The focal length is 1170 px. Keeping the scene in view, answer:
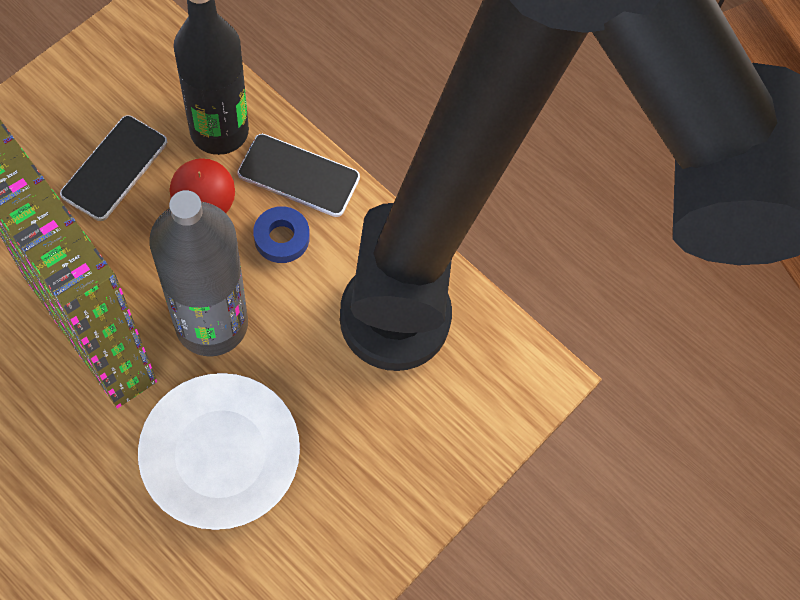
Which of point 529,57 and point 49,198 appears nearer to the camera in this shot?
point 529,57

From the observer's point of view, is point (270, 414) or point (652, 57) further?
point (270, 414)

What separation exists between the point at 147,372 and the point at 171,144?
326 mm

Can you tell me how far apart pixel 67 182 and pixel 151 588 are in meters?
0.514

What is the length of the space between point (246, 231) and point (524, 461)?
1.453ft

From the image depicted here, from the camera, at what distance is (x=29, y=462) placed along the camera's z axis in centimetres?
133.4

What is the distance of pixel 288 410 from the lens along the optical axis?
4.444 feet

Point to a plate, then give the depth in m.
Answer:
(218,451), 1.349 m

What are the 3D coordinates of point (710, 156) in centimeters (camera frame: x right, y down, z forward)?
(21.4, -9.9, 81.2)

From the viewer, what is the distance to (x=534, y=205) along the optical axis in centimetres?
251.5

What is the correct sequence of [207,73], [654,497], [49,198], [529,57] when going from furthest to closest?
[654,497], [207,73], [49,198], [529,57]

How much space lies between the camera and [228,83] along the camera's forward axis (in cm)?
136.2

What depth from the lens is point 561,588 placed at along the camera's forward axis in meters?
2.209

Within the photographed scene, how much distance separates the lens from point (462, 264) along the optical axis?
1.464 meters

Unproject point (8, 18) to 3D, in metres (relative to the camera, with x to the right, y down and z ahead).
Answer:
(-0.868, -0.624, 2.603)

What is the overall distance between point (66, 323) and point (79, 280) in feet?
0.439

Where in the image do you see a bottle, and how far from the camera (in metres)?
[200,274], 1.180 metres

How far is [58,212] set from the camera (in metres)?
1.107

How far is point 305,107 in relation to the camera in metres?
2.568
